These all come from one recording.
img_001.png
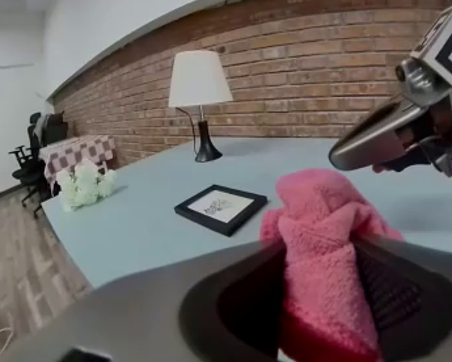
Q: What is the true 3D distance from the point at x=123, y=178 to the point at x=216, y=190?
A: It comes to 38.8 centimetres.
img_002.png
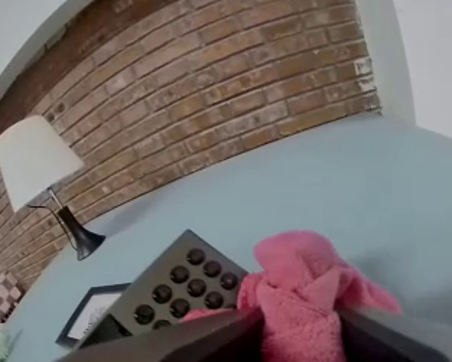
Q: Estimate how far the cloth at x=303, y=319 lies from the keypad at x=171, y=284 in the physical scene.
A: My estimate is 6.8 centimetres.
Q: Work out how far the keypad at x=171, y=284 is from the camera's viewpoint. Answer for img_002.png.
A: That's 10.7 centimetres.
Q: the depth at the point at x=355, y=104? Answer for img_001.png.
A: Somewhere near 58.9 centimetres.
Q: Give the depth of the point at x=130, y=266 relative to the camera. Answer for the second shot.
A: That's 37.4 centimetres.
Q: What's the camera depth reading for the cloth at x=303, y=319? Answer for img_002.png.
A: Roughly 7.4 centimetres from the viewpoint.
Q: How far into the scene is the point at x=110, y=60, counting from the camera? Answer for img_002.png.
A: Roughly 66.6 centimetres.
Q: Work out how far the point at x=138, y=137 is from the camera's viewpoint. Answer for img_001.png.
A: Estimated at 153.5 centimetres.
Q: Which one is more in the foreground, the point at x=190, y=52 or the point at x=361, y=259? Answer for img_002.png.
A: The point at x=361, y=259 is closer to the camera.
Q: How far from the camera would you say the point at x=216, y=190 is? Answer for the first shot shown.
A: About 46.2 centimetres from the camera.
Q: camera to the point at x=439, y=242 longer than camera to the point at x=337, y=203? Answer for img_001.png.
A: Yes
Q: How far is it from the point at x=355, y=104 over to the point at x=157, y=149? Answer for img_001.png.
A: approx 127.3 centimetres
